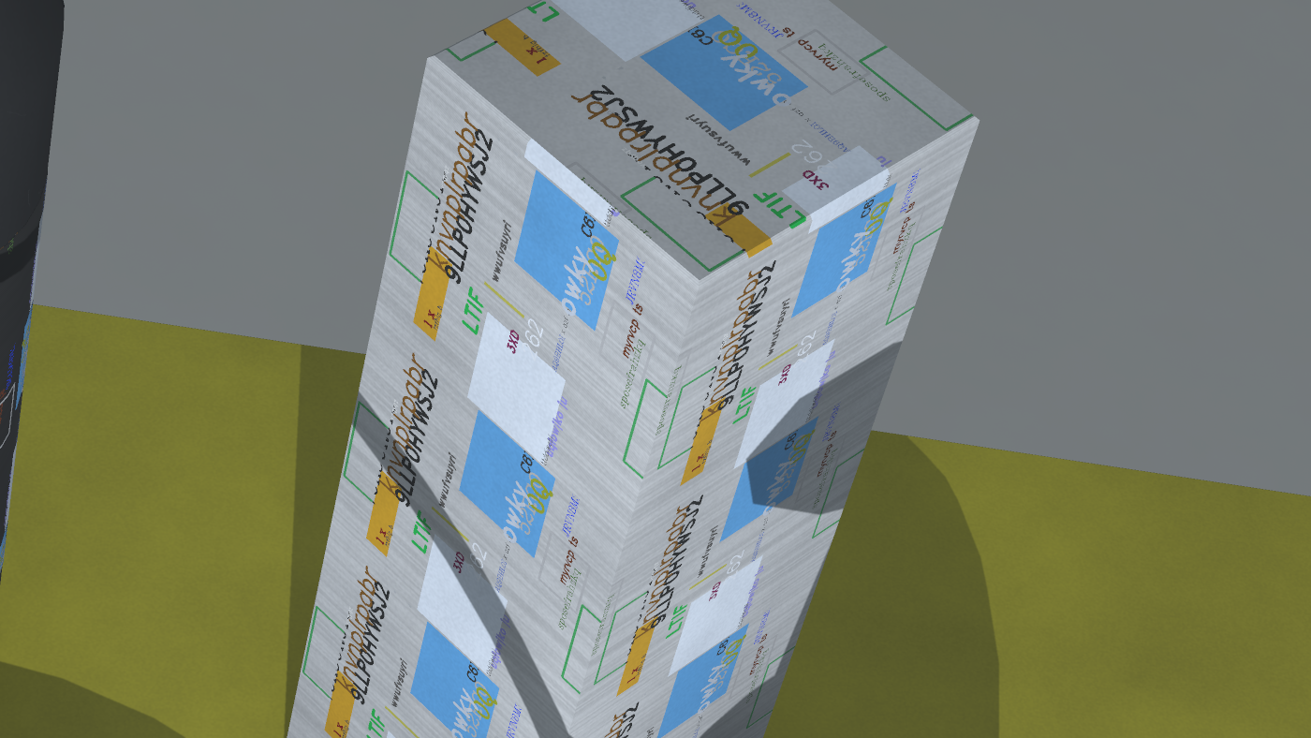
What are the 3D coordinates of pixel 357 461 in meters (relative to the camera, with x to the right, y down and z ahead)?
(-0.058, 0.018, 0.740)

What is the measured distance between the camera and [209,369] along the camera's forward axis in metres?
0.88

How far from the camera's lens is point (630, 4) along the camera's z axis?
0.69 meters

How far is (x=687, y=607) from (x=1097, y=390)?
1211 millimetres

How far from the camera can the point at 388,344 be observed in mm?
715

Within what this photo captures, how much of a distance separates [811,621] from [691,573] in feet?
0.48

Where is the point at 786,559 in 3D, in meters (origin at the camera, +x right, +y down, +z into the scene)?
(0.026, 0.038, 0.756)

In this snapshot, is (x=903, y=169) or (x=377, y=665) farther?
(x=377, y=665)

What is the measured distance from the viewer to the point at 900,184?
678 millimetres

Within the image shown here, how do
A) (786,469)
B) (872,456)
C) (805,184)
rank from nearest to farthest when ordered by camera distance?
(805,184) < (786,469) < (872,456)

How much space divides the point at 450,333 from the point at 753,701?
13.5cm

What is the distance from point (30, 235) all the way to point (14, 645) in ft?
0.48

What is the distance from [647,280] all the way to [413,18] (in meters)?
1.38

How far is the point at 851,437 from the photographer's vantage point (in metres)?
0.74

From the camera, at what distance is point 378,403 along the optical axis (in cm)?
72.6

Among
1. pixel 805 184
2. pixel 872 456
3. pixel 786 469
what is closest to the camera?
pixel 805 184

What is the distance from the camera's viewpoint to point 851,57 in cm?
68.9

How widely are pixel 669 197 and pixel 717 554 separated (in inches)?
3.82

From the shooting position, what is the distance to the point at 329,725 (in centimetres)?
79.2

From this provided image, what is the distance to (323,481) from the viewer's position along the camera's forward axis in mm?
866

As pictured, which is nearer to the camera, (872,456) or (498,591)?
(498,591)

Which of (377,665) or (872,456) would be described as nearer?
(377,665)

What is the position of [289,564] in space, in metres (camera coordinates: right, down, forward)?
(-0.081, 0.043, 0.847)
